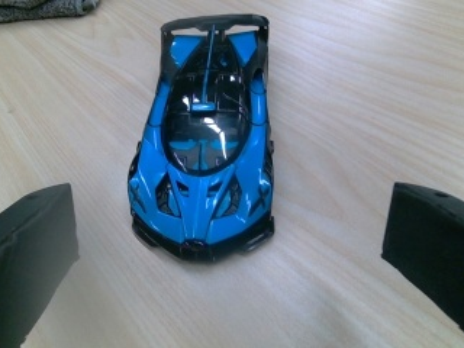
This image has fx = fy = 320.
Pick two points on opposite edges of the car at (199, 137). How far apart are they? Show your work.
Actual size ≈ 6.1 cm
Edge pixels: (142, 137), (268, 137)
Size in pixels = 268 - 142 = 126 px
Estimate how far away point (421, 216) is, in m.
0.077
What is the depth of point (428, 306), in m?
0.122
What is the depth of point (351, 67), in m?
0.206
